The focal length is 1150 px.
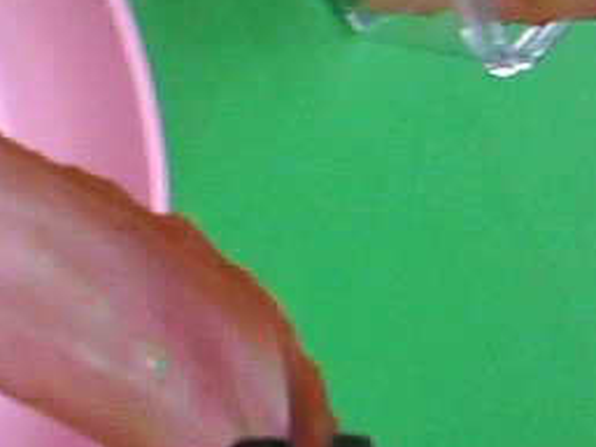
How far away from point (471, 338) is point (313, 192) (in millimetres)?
83

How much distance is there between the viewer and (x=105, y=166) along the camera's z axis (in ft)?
0.70

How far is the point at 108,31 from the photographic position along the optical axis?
205mm

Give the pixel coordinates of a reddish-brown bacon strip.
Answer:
[38, 282]

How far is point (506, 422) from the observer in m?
0.36

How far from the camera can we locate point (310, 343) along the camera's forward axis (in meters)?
0.30

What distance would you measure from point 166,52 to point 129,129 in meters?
0.05

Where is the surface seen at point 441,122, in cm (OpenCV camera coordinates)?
(4.0, -2.8, 32.0)

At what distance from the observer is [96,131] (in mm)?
213

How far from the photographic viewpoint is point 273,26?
0.27 m

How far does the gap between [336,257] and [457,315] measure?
0.06 metres

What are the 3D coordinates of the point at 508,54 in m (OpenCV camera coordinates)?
(0.046, -0.037, 0.252)

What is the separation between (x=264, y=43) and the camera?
0.891ft

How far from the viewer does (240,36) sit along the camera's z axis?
0.874ft
